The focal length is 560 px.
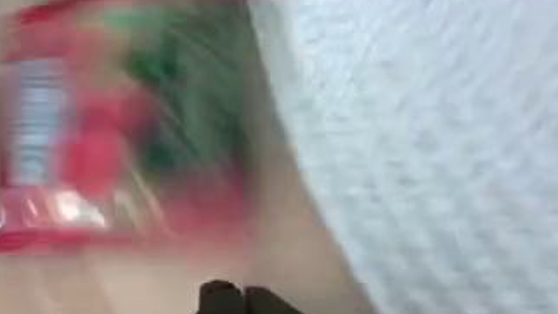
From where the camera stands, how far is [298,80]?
0.375 feet

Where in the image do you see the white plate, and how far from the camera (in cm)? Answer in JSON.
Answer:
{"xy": [534, 155], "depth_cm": 9.7}

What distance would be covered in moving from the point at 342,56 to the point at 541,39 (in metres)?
0.032

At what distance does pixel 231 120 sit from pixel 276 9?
2.4 cm

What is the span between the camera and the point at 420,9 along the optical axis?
0.355ft

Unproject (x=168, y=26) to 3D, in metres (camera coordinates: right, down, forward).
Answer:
(-0.022, -0.025, 0.111)

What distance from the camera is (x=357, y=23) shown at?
11.2 cm

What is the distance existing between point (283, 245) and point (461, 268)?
0.103 feet

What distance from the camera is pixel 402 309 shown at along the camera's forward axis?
0.325ft

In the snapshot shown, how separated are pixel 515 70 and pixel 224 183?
0.179ft

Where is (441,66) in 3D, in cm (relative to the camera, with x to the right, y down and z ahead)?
(2.7, -1.5, 10.5)

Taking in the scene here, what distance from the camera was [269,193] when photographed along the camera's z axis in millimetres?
112

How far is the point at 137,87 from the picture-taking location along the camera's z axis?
10.9cm

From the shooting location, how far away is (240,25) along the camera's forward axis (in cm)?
12.1

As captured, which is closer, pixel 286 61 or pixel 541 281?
pixel 541 281

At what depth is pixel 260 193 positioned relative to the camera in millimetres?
113
